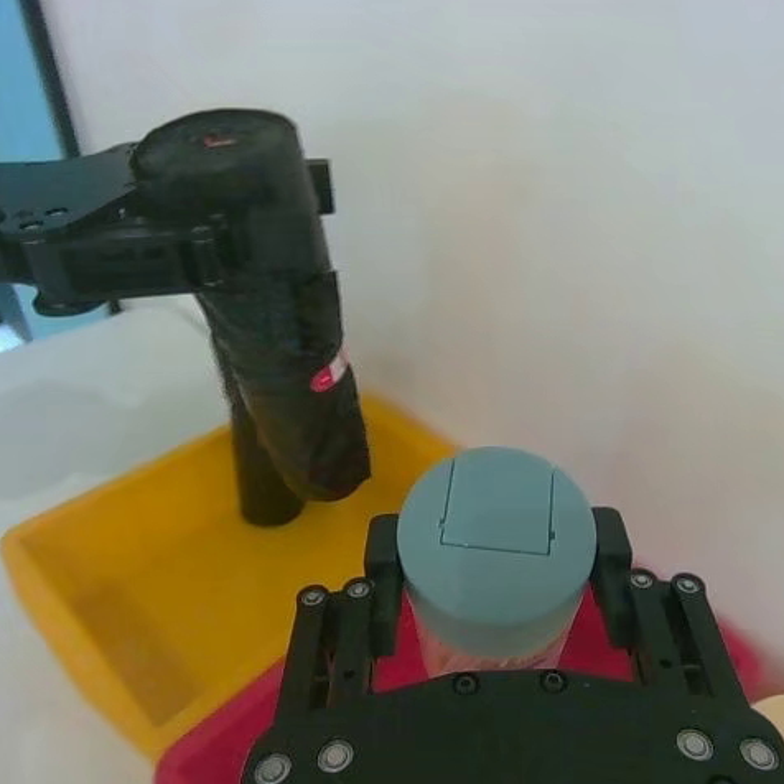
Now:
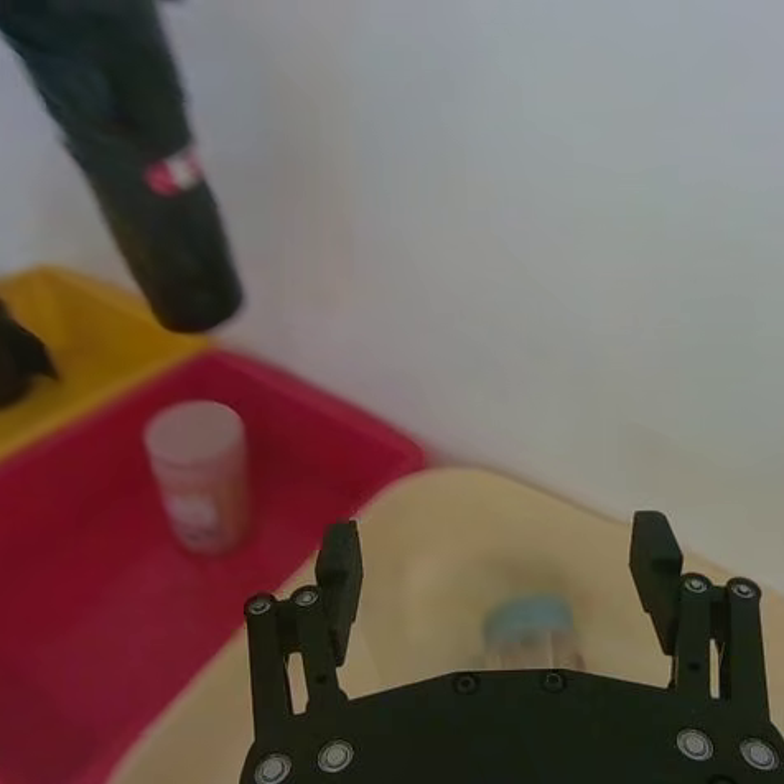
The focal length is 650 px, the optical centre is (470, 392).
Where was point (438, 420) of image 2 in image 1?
[777, 628]
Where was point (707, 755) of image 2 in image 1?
on the gripper
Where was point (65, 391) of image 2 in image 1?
[338, 512]
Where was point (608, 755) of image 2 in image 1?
on the gripper
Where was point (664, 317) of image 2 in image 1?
out of view
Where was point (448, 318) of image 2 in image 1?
out of view
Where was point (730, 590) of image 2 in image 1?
on the gripper
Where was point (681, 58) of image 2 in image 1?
out of view
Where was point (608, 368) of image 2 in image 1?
out of view
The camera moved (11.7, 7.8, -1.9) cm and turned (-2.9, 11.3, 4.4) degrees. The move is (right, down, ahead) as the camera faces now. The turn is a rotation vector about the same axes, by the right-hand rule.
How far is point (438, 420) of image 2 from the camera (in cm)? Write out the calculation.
Match in image 1: (777, 628)
Lens distortion: small
Corrected for the turn = (777, 628) rotated by (2.9, -11.3, -4.4) degrees = (643, 559)
Parallax in x = 643 - 438 = 205 px
Pixels from centre = 643 - 470 = 173 px
Depth = (focal length * move right - pixels from centre * move ahead) / parallax = (650 * 11.7 - 173 * (-1.9)) / 205 = (7605 - (-328.7)) / 205 = 7933.7 / 205 = 38.7 cm
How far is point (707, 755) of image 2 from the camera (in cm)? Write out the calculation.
Match in image 1: it moves with the camera, so can't triangulate
Depth by eye ≈ 9.5 cm
